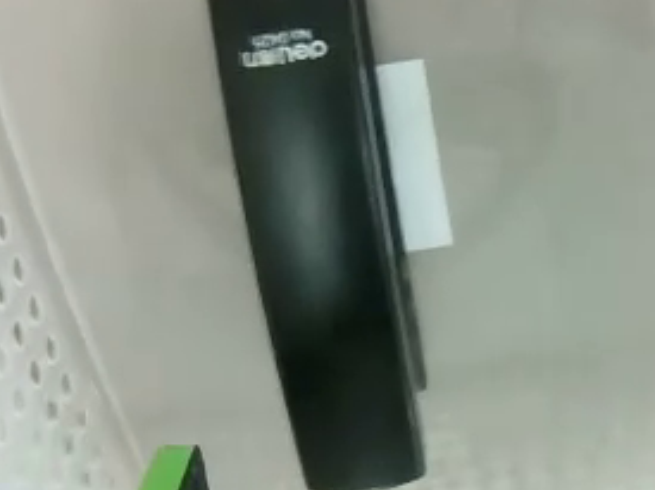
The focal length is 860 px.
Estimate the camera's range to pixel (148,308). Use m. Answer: 0.232 m, roughly.
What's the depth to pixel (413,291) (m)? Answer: 0.226 m, roughly.
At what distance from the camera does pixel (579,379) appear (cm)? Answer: Roughly 23.7 cm.
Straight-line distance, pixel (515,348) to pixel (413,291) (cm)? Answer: Estimated: 3.4 cm.
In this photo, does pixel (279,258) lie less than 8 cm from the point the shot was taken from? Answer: Nope.
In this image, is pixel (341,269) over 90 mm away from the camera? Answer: Yep.
